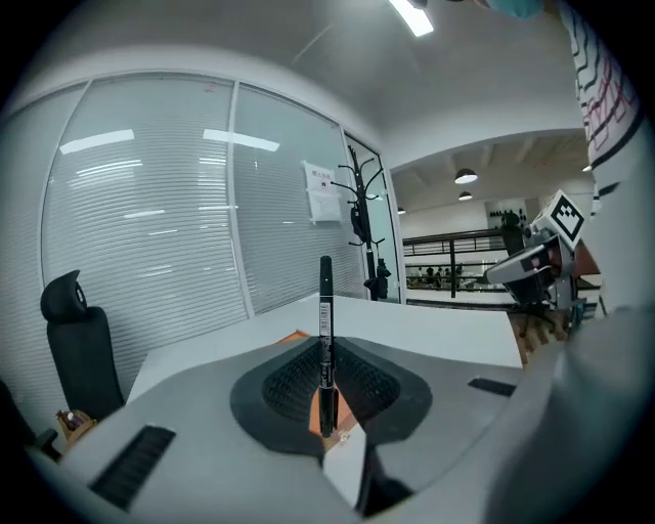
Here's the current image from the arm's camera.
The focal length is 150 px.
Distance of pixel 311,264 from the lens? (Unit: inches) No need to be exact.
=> I'd estimate 43 in.
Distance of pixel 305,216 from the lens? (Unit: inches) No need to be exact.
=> I'd estimate 42 in.
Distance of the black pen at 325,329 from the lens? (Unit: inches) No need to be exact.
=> I'd estimate 4 in.
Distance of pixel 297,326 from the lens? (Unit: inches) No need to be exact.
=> I'd estimate 24 in.
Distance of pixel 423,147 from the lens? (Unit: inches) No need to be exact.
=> I'd estimate 72 in.
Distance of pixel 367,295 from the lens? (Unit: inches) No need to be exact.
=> I'd estimate 62 in.
